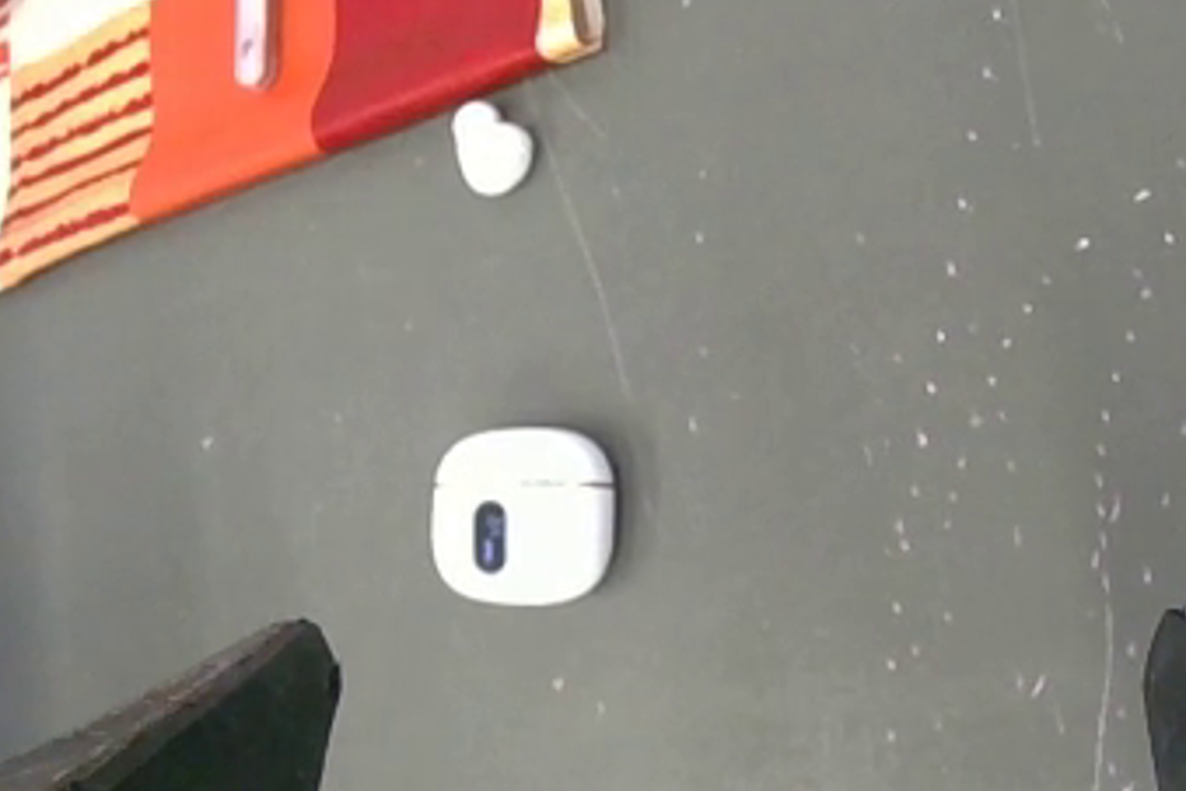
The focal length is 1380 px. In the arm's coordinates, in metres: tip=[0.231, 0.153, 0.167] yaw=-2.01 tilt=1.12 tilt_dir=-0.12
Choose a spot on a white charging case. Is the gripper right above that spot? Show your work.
White charging case: pixel (530, 491)
Spot straight below the gripper: (1171, 665)
Error right in the picture ~ -0.149 m
Error up in the picture ~ 0.043 m
Picture right, in the arm's axes = (cos(yaw), sin(yaw)) = (cos(-2.01), sin(-2.01)) = (-0.425, -0.905)
Picture up, in the arm's axes = (-sin(yaw), cos(yaw)) = (0.905, -0.425)
Move = error right * picture right + error up * picture up = -0.149 * (-0.425, -0.905) + 0.043 * (0.905, -0.425) = (0.102, 0.117) m
Goal = tip + move = (0.231, 0.153) + (0.102, 0.117) = (0.333, 0.270) m
Distance to move = sqrt(0.102**2 + 0.117**2) = 0.155 m
Lined up (within 0.02 m)? 0.155 >= 0.02, so no
